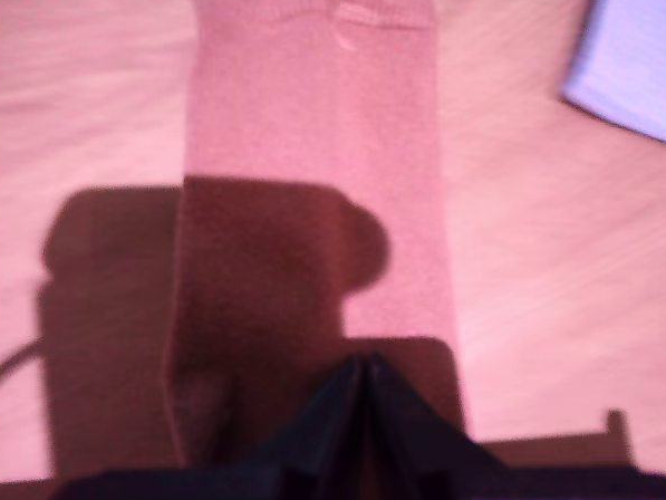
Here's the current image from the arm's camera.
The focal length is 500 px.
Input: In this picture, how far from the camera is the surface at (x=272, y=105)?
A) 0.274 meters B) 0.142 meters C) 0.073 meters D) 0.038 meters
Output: B
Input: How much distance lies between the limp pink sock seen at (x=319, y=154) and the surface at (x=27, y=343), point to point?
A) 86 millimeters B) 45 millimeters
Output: A
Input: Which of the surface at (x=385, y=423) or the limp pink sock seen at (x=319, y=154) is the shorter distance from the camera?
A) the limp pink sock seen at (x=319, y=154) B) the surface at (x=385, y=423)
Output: B
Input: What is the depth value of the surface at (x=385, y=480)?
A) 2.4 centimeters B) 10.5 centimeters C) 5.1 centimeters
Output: B
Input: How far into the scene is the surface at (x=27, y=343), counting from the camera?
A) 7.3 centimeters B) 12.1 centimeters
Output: B
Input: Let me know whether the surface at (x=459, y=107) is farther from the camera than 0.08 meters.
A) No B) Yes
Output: B
